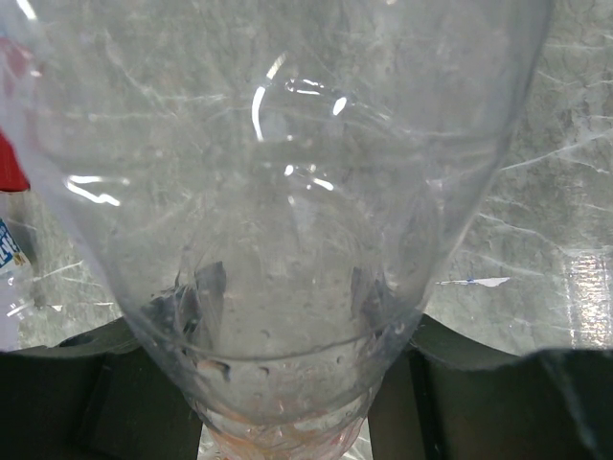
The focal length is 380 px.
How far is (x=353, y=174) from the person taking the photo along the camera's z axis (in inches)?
13.75

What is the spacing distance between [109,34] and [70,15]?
0.054 metres

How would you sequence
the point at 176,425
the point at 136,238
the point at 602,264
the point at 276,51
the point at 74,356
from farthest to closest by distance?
the point at 136,238
the point at 276,51
the point at 602,264
the point at 176,425
the point at 74,356

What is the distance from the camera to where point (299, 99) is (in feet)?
1.128

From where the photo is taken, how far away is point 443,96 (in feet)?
0.993

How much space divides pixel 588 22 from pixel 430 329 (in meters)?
0.286

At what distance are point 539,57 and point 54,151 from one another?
470mm

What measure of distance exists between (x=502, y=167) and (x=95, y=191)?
38.4cm

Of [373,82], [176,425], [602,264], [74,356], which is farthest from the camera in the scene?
[373,82]

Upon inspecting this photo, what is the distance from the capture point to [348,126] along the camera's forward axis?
33.8 centimetres

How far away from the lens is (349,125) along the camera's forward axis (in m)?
0.337

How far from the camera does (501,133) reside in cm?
30.2

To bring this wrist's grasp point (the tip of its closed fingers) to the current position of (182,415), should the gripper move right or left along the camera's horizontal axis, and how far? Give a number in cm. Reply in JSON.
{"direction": "left", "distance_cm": 2.6}

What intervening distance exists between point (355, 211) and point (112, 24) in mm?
332

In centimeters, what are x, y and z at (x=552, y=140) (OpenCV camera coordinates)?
(17.5, -6.5, 26.3)

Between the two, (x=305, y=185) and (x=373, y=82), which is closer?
(x=373, y=82)

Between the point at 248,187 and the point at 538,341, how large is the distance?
0.897 feet

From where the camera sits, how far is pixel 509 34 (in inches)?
10.93

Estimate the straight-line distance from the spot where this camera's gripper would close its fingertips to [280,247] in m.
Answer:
0.210

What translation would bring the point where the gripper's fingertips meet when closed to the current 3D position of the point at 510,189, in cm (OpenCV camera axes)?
(15.7, -4.9, 12.4)

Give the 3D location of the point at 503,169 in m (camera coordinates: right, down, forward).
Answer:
(0.146, -0.047, 0.275)

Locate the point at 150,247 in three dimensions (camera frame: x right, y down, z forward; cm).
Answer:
(-15.5, 1.5, 37.6)

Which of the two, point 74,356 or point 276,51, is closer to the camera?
point 74,356

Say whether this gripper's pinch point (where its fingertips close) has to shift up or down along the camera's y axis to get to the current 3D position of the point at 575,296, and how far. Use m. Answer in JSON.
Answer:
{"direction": "down", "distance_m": 0.027}

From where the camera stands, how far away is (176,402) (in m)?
0.094

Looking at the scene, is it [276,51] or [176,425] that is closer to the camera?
[176,425]

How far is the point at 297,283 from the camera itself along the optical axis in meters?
0.350
